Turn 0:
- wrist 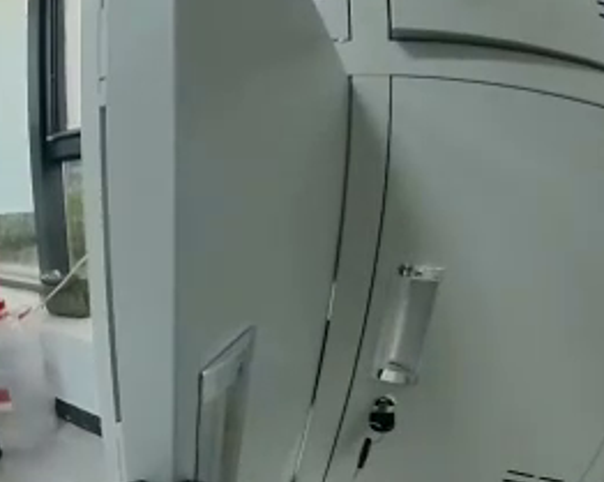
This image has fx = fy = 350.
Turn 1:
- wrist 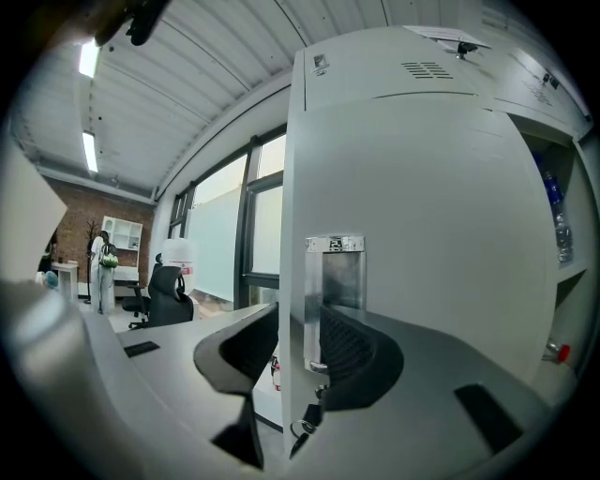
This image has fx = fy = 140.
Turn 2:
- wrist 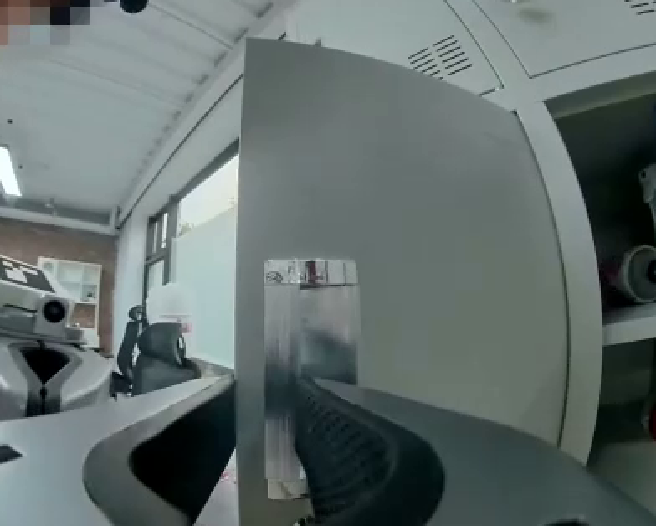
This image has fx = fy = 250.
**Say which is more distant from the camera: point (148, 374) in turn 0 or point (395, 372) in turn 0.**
Point (395, 372) in turn 0.

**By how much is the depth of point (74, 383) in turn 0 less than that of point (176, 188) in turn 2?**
1644 millimetres.

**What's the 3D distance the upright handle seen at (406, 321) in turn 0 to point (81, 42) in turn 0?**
452 millimetres.

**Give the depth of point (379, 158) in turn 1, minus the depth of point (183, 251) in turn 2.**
-2299 millimetres.

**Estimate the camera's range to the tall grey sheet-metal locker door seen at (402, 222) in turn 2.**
136 millimetres.

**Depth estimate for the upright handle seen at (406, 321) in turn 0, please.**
307 millimetres.

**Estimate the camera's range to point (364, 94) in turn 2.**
141 millimetres.

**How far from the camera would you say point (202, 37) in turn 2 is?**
1162 millimetres.

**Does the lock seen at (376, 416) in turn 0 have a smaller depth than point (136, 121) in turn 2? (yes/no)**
Yes.

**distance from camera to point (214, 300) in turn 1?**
1517 millimetres.

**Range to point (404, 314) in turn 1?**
99 millimetres.

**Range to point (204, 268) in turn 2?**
2075 millimetres.

